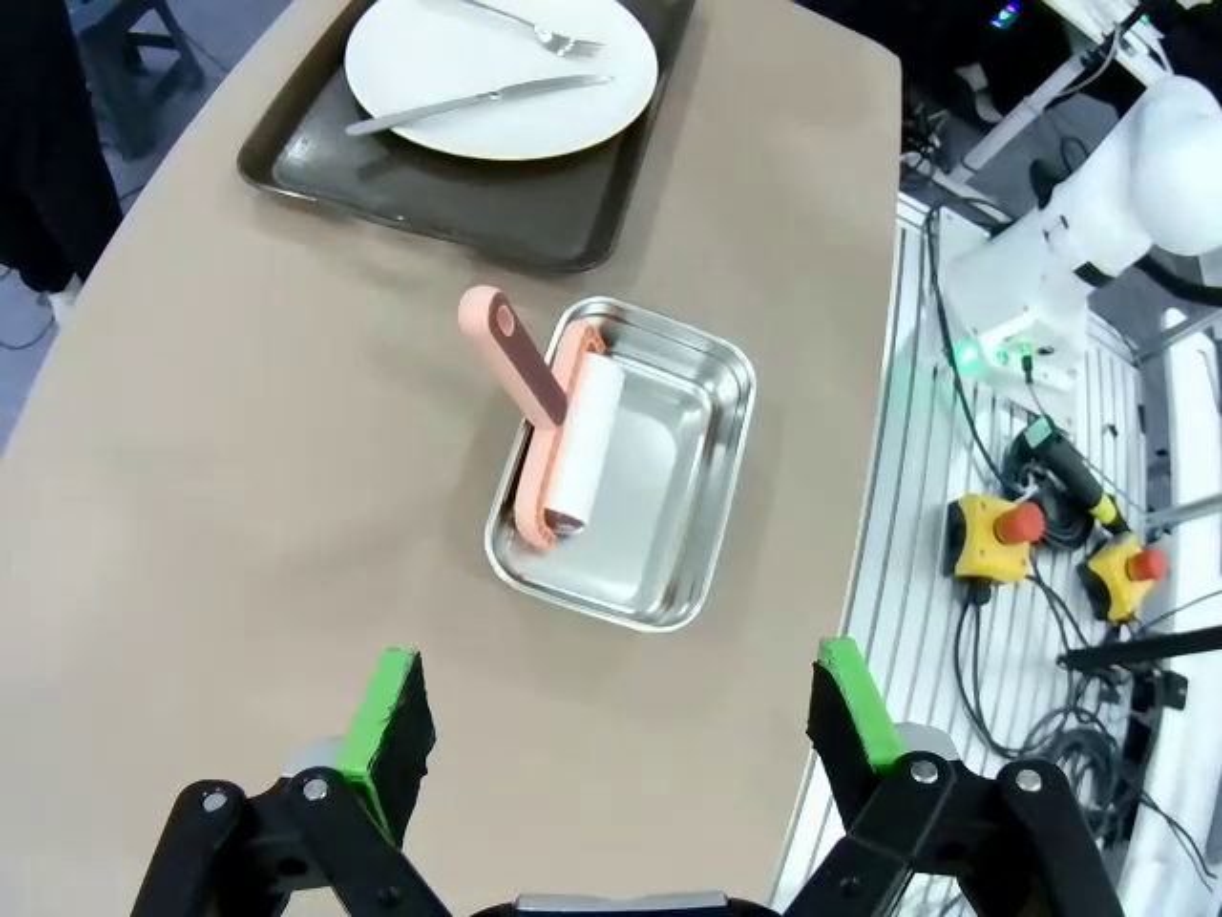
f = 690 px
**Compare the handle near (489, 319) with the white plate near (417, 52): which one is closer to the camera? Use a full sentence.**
Measured from the camera, the closer of the handle near (489, 319) and the white plate near (417, 52) is the handle.

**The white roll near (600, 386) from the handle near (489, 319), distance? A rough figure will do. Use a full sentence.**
Measured point to point, the white roll near (600, 386) and the handle near (489, 319) are 13 cm apart.

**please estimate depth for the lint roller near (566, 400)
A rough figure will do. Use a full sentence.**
In camera coordinates, the lint roller near (566, 400) has a depth of 38 cm.

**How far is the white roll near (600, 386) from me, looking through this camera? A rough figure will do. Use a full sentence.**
In this image, the depth of the white roll near (600, 386) is roughly 40 cm.

